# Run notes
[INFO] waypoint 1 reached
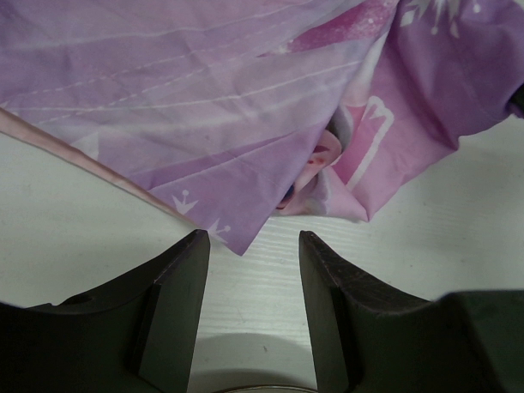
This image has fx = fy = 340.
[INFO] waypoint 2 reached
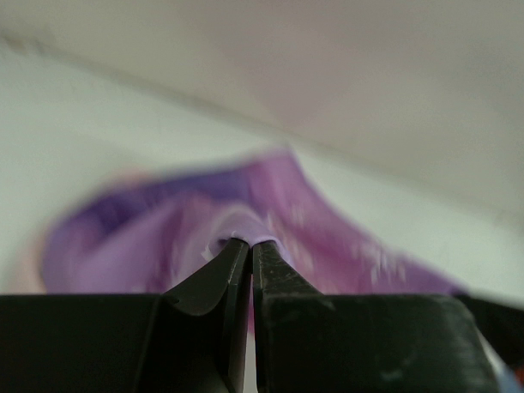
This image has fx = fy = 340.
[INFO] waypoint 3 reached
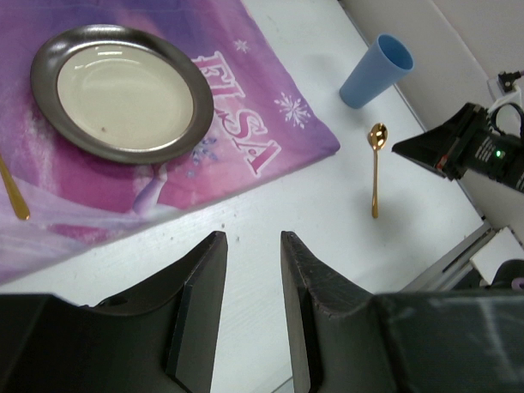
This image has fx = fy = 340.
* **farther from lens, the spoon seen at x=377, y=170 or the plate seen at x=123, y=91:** spoon
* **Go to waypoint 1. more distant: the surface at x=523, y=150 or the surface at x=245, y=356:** surface at x=523, y=150
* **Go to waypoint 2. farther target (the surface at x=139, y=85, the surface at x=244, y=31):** surface at x=139, y=85
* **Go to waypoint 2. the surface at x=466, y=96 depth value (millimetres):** 470
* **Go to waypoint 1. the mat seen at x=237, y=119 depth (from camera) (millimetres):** 204
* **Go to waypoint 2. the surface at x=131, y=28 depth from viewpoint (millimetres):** 457
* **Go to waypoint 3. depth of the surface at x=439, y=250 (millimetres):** 620
